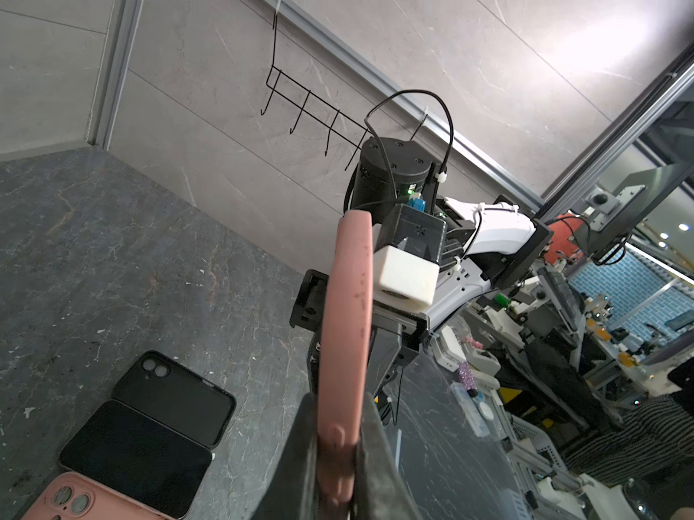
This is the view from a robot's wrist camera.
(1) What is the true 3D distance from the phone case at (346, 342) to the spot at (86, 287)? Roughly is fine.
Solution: About 0.53 m.
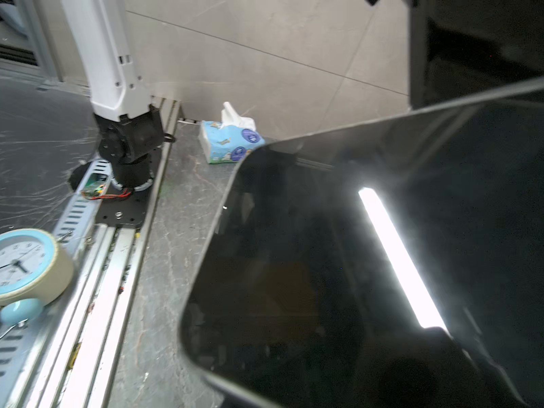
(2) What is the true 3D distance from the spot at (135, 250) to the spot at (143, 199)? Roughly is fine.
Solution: About 0.09 m.
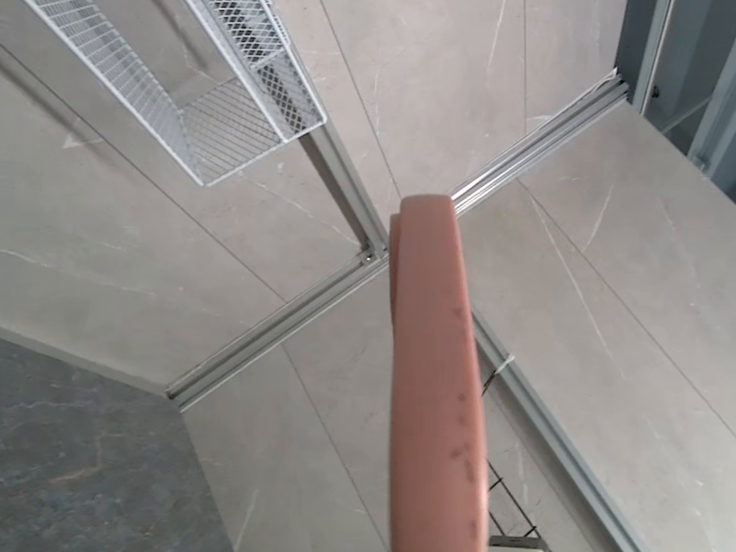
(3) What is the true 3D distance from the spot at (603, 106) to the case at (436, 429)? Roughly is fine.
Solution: About 0.99 m.
